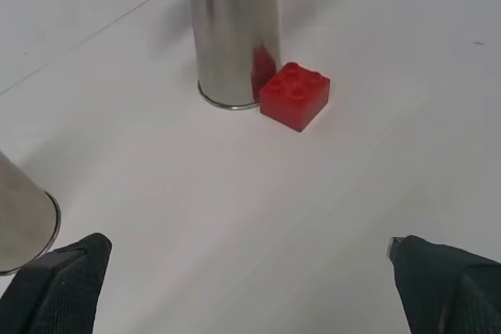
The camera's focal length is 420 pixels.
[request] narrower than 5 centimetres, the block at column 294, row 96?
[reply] yes
